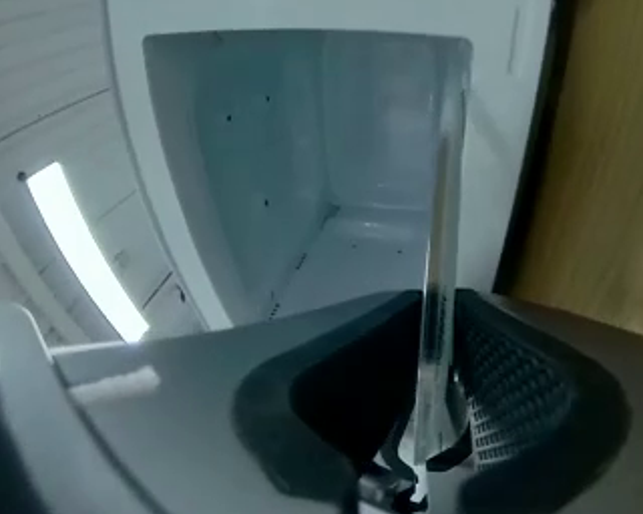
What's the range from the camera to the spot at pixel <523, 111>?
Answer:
89 mm from the camera.
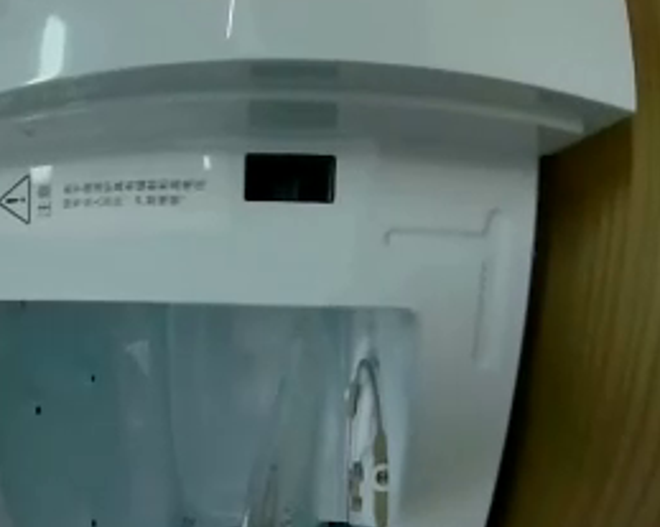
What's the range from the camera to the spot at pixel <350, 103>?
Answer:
73 mm from the camera.
